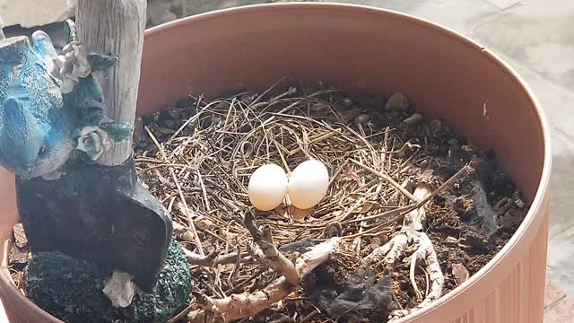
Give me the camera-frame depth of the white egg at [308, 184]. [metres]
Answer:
0.661 metres
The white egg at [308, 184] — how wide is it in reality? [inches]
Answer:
0.8 inches
